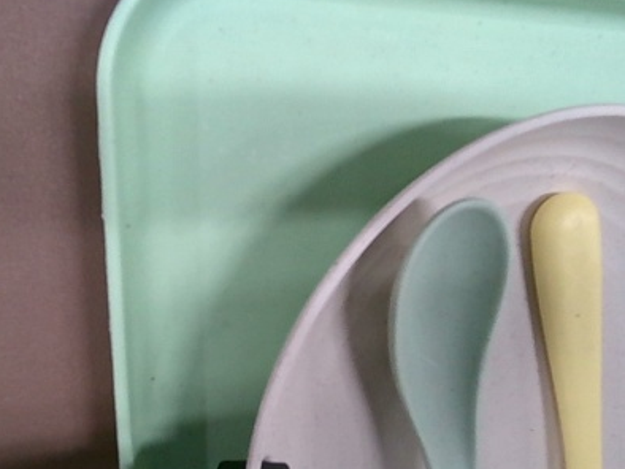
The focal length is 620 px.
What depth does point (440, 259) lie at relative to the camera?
0.158 m

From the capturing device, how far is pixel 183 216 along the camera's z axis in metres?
0.150

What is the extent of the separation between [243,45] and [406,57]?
4.5 cm

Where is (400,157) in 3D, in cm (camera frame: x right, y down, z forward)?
(2.4, -2.1, 17.2)

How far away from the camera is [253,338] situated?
16.3 centimetres

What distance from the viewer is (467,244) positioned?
160mm

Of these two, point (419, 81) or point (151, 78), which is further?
point (419, 81)

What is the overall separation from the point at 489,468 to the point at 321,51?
137 millimetres

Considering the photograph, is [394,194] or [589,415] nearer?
[394,194]

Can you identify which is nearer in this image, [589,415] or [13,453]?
[13,453]

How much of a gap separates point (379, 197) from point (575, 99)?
0.249ft

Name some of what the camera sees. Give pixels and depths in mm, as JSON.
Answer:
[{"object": "yellow fork", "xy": [570, 363], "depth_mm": 190}, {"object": "light-green tray", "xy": [238, 111], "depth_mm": 152}, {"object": "grey-green spoon", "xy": [451, 349], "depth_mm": 165}]

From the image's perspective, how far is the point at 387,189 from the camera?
0.172m

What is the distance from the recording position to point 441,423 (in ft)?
0.554

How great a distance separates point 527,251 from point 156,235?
0.107 metres

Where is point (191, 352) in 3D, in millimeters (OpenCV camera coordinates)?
(-32, 31, 157)

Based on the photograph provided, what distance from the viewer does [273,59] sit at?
0.505ft

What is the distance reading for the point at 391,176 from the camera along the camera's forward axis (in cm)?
17.2
